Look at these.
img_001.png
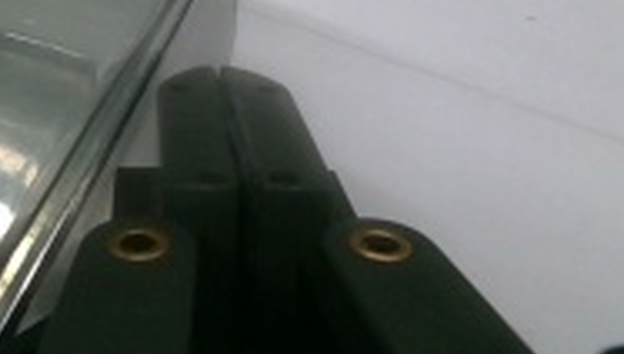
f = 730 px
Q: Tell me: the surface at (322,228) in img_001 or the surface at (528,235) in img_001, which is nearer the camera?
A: the surface at (322,228) in img_001
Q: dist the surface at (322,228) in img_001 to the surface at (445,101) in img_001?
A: approximately 8.0 cm
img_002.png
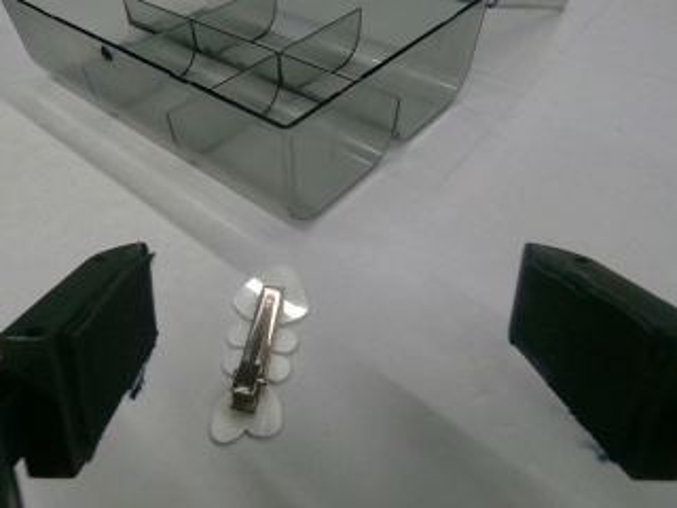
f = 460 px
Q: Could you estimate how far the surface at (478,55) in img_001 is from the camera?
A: approximately 15.9 cm
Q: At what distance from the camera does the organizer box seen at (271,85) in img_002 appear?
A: approximately 20.4 cm
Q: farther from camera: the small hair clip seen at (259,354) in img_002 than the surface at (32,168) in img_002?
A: no
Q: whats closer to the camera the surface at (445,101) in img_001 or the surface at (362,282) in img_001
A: the surface at (362,282) in img_001
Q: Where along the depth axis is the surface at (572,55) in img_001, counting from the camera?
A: approximately 16.2 cm
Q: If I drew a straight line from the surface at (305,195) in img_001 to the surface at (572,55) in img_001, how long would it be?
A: approximately 10.3 cm
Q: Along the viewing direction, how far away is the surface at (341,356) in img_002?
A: approximately 13.0 cm
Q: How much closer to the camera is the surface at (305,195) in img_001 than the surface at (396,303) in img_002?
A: 6.4 cm
